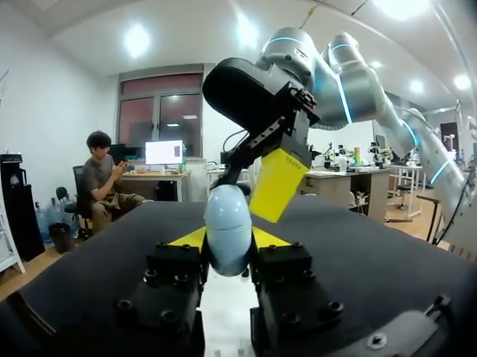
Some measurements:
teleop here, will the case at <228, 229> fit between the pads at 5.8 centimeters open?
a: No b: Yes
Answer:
b: Yes
